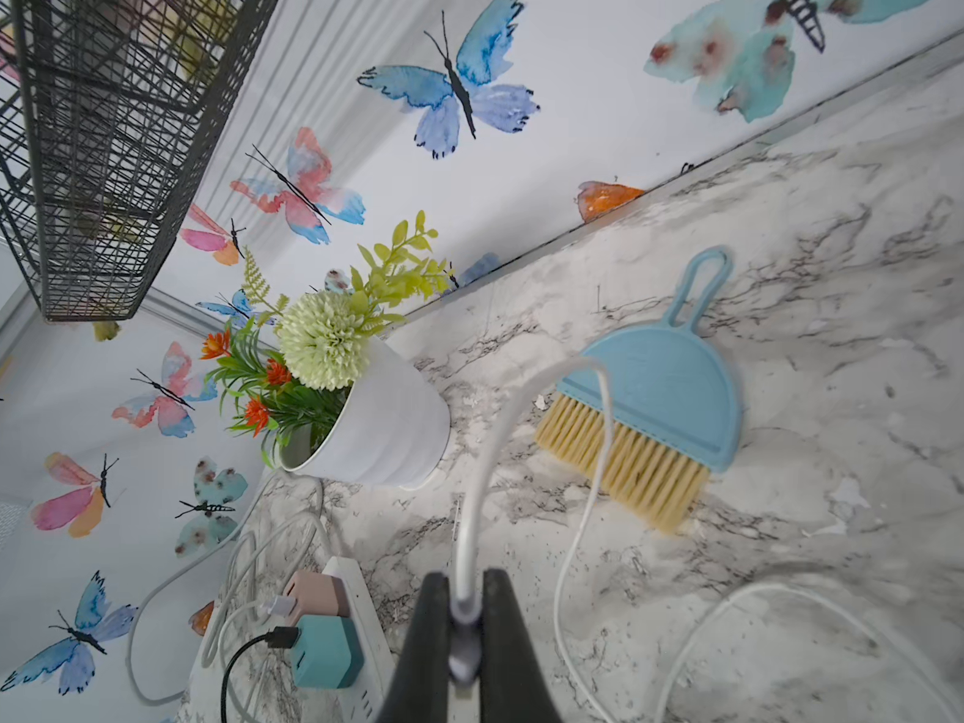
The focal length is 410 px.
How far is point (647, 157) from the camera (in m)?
0.335
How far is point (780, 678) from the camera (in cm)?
16.9
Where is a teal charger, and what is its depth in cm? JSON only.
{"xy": [326, 650], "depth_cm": 30.2}
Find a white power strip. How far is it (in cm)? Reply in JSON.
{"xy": [363, 696], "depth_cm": 30.1}
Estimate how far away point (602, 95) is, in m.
0.302
